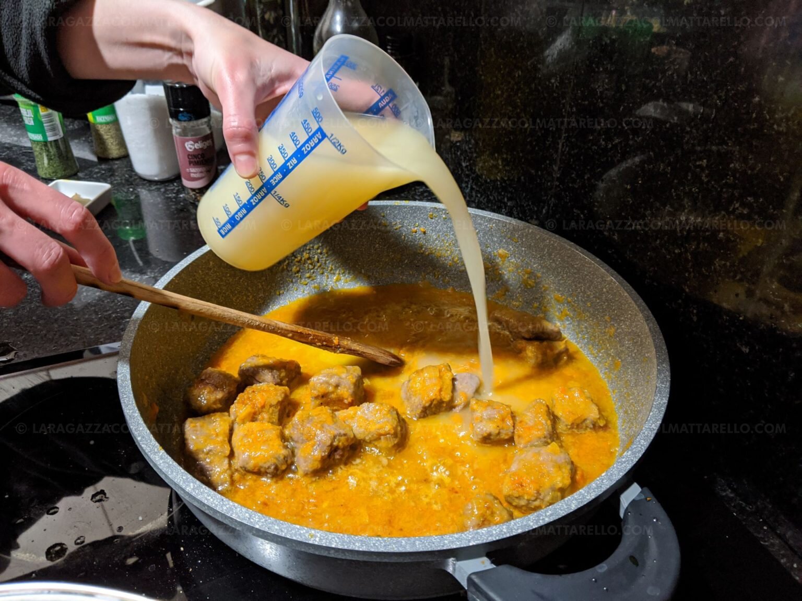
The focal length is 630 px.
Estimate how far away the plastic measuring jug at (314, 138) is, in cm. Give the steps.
Opposite edges: (401, 66), (236, 268)
Actual span: about 16.4 cm
Span in the image = sqrt((401 - 236)^2 + (268 - 66)^2) = 261 px
Depth = focal length * actual span / span in the image = 630 * 16.4 / 261 = 39.6 cm
